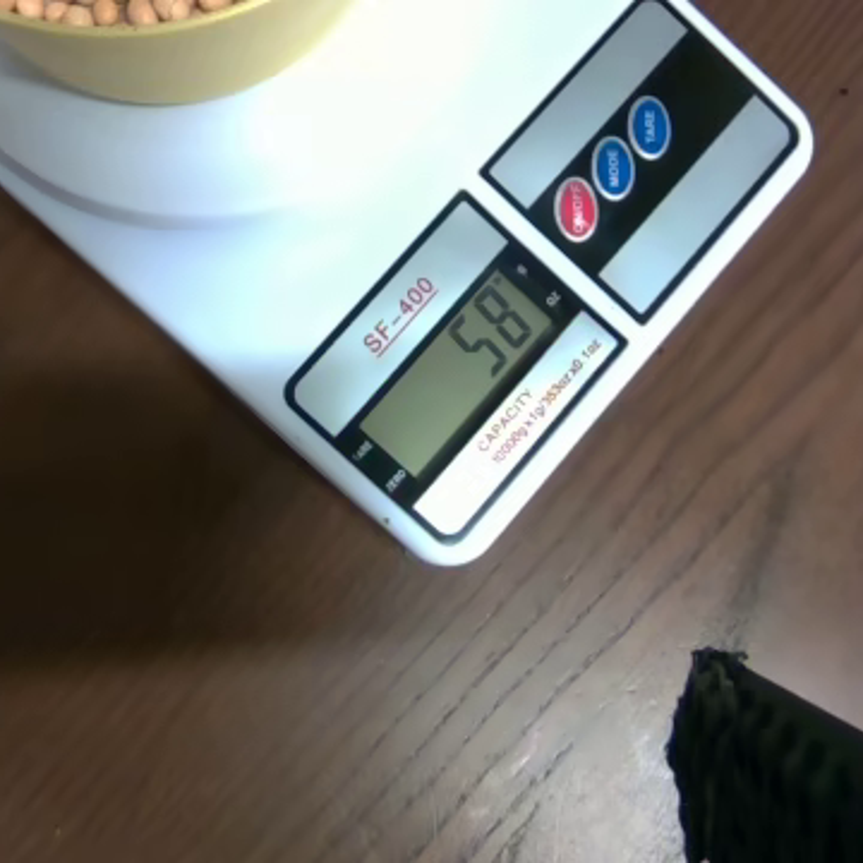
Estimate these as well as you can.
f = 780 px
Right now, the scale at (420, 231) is 0.126 m from the gripper tips.
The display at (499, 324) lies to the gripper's right.
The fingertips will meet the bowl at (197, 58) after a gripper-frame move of 0.022 m left, 0.071 m up and 0.090 m forward.
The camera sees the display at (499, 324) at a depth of 0.188 m.
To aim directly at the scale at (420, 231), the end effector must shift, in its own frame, up.
